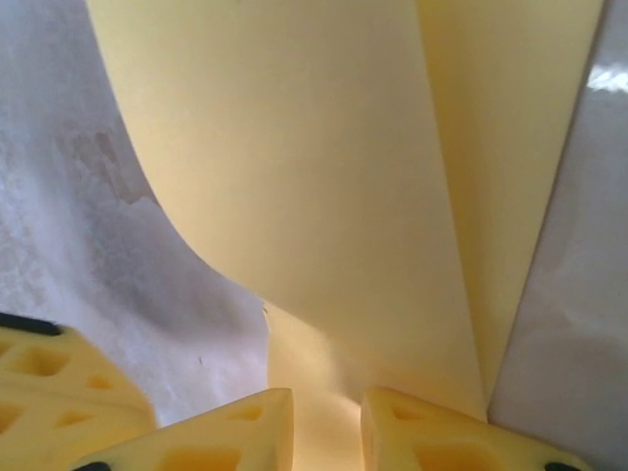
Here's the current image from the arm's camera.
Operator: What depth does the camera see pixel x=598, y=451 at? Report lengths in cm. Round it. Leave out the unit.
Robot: 6
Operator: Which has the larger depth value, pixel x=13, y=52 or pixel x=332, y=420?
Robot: pixel x=13, y=52
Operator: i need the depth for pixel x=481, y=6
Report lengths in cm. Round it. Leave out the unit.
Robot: 6
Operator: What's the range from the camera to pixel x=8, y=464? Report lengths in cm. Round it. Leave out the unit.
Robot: 8
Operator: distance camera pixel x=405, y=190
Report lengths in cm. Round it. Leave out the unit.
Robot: 7
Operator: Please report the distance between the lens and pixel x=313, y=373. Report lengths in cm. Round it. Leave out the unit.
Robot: 9
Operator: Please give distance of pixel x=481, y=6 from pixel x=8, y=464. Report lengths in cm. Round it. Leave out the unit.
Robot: 10
